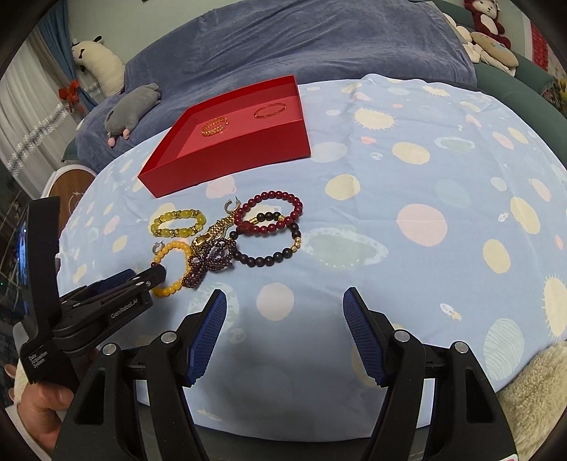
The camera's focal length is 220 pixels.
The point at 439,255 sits 14.4 centimetres from the camera.
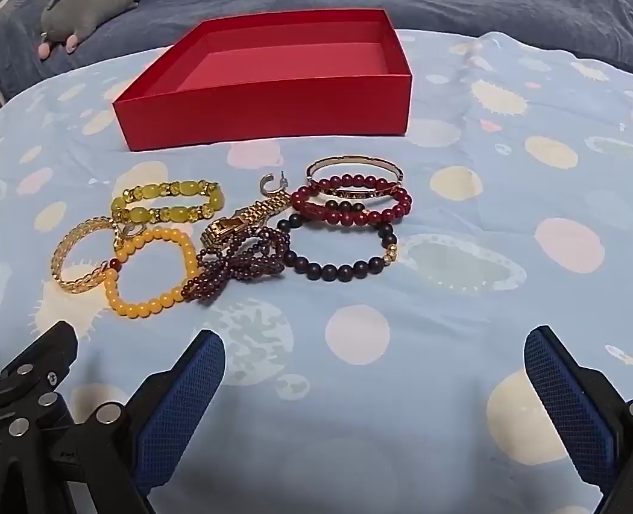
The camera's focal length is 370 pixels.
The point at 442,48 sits 40.7 centimetres from the camera.
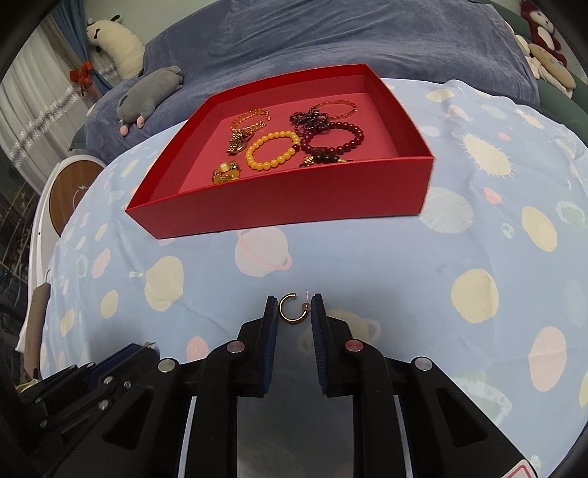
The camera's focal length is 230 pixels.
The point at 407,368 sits 6.4 centimetres from the camera.
